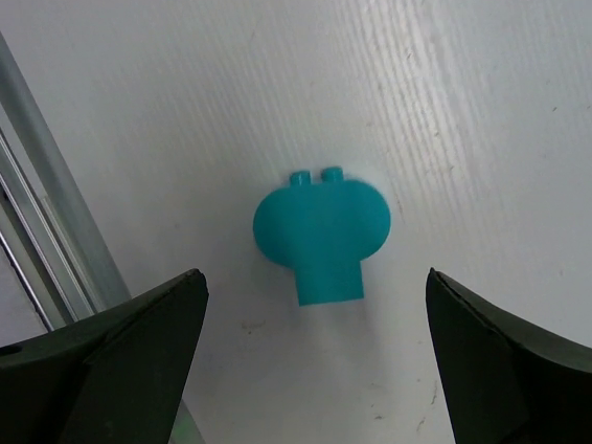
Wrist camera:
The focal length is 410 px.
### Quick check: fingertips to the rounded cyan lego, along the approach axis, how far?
Around 1.5 inches forward.

